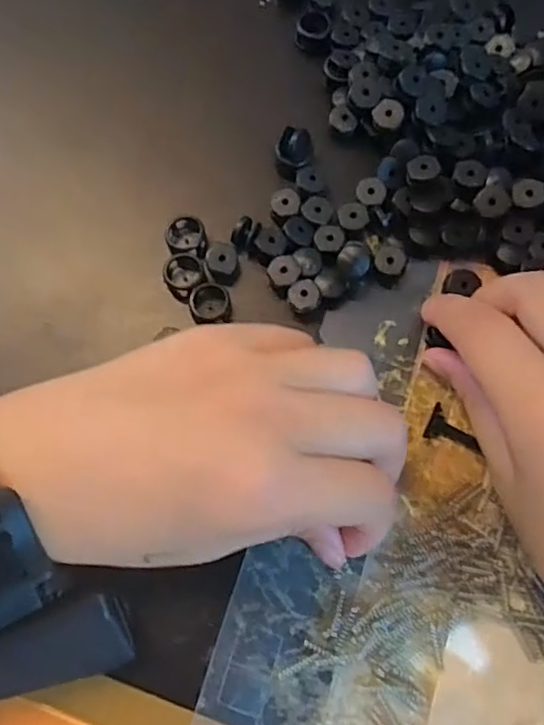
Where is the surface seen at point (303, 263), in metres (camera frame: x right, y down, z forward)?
(0.013, -0.042, 0.249)

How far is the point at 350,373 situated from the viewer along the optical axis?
0.634 ft

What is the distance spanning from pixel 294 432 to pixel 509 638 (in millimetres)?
120

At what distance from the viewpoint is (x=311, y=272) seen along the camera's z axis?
0.814ft

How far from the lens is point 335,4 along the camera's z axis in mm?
280

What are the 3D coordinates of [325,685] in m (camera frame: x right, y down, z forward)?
(0.019, 0.114, 0.218)

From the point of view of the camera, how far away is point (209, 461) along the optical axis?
17.1cm

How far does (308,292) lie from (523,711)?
169 mm

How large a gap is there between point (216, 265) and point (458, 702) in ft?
0.609

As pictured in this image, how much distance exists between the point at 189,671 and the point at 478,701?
10.3 cm

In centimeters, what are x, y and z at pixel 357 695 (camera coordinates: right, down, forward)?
(3.0, 11.7, 21.8)

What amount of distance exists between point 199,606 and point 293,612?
35mm

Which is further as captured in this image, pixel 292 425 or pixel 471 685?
pixel 471 685

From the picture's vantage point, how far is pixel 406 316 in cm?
25.7

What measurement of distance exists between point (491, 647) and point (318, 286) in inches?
5.83

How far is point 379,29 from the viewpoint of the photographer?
27.8cm

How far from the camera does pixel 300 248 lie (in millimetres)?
250

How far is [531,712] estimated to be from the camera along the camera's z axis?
22.0 cm

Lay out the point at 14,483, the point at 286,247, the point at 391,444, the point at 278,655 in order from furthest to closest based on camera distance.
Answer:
1. the point at 286,247
2. the point at 278,655
3. the point at 391,444
4. the point at 14,483

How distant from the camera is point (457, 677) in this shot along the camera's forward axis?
0.727 feet

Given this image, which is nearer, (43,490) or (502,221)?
(43,490)

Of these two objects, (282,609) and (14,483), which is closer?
(14,483)

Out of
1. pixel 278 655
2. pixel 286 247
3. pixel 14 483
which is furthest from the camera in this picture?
pixel 286 247
